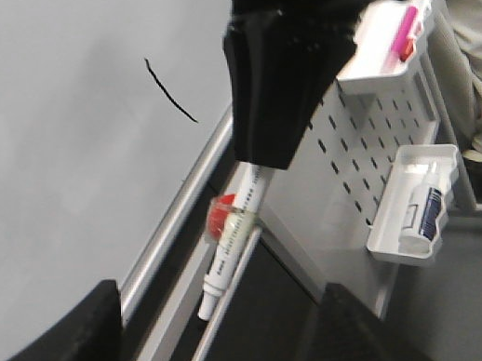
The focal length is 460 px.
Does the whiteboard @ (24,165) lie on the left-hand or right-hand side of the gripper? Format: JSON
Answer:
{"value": "left"}
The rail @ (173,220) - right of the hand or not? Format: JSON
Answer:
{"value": false}
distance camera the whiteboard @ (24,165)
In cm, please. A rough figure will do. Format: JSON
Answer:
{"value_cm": 27}
